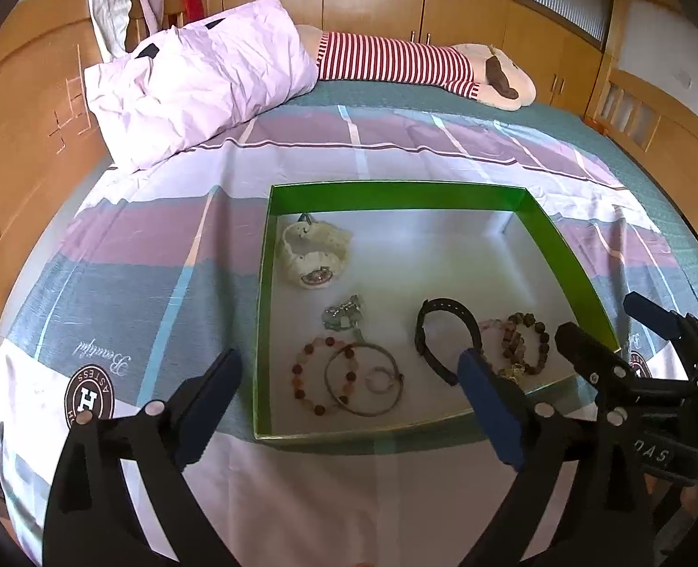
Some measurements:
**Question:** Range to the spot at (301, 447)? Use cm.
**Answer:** Maybe 18.0cm.

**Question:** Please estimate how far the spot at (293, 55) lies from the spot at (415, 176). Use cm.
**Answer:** Just about 45.9cm.

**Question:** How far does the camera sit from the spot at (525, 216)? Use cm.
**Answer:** It's roughly 27.3cm from the lens.

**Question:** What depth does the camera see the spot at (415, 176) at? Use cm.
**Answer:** Somewhere near 39.0cm.

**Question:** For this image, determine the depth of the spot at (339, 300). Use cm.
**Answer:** Looks like 25.6cm.

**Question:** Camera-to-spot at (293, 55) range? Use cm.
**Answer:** It's about 50.2cm away.

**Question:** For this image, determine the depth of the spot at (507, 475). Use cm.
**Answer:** About 16.2cm from the camera.

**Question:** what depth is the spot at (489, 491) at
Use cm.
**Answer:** Roughly 15.6cm.

